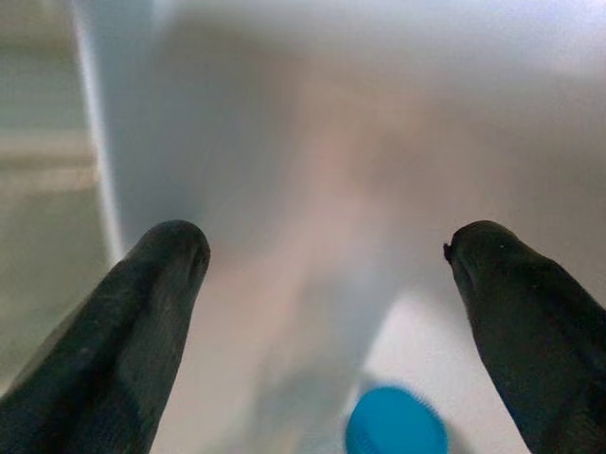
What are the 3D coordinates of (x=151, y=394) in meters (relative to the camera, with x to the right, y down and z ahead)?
(-0.026, 0.029, 0.065)

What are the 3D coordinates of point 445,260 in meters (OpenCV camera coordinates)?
(0.044, 0.011, 0.116)

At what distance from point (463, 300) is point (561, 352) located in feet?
0.10

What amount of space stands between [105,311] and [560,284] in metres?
0.08

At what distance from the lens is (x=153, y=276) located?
6.9 cm

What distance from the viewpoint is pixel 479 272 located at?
0.09 meters

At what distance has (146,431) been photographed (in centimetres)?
6.4

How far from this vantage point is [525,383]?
0.07 meters

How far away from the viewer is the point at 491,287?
0.262 ft

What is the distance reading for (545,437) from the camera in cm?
6.6

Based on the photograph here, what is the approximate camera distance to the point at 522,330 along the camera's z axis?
7.1 cm

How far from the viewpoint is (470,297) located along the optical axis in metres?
0.09

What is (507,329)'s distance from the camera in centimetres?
7.5

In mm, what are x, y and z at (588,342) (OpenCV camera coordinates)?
(45, 19, 59)

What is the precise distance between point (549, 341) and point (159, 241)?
3.05 inches
